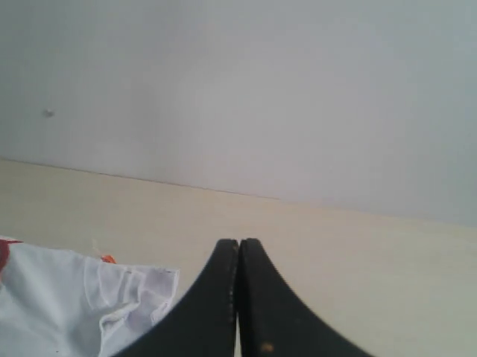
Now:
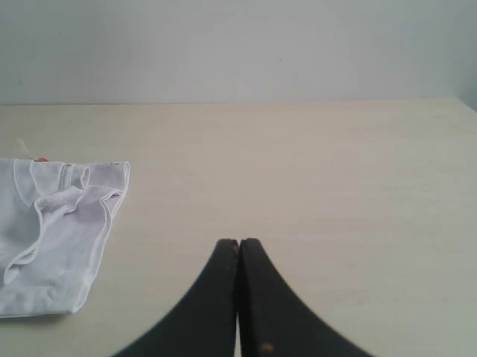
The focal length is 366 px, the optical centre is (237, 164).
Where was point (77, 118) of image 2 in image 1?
[138, 197]
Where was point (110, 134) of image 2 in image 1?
[165, 222]
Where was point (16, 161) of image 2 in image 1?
[87, 260]
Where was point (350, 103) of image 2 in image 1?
[390, 219]
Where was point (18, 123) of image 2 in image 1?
[88, 196]
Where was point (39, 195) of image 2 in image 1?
[102, 300]
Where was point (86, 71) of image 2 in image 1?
[153, 154]
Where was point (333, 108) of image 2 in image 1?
[373, 222]
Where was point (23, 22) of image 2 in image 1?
[107, 110]
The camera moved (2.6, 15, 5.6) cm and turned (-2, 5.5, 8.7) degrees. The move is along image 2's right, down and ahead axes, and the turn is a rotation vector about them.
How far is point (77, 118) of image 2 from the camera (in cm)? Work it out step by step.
In image 1: (138, 197)
Lens distortion: small
Corrected for the turn = (138, 197) rotated by (2, -5.5, -8.7) degrees = (105, 203)
Shift in y = 203 - 118 = 85 px
Pixels from centre = 203 - 164 = 39 px
Depth = (focal length · move down - pixels from centre · move ahead) / shift = (366 · 15 - 39 · 5.6) / 85 = (5490 - 218.4) / 85 = 5271.6 / 85 = 62.0 cm
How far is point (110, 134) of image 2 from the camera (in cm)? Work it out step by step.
In image 1: (165, 222)
Lens distortion: small
Corrected for the turn = (165, 222) rotated by (2, -5.5, -8.7) degrees = (137, 223)
Shift in y = 223 - 134 = 89 px
Pixels from centre = 223 - 164 = 59 px
Depth = (focal length · move down - pixels from centre · move ahead) / shift = (366 · 15 - 59 · 5.6) / 89 = (5490 - 330.4) / 89 = 5159.6 / 89 = 58.0 cm
